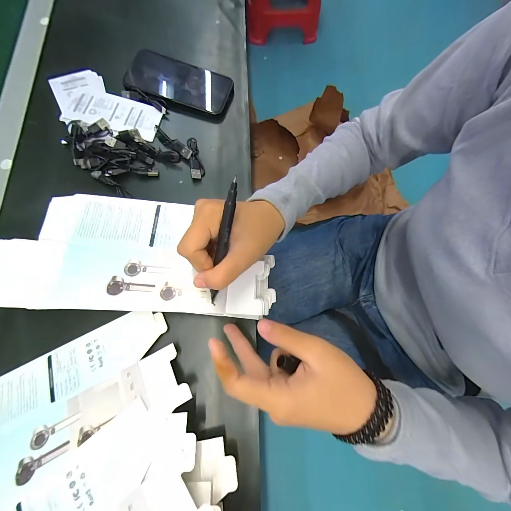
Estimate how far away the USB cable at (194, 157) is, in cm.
34.9
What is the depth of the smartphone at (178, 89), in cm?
38.0
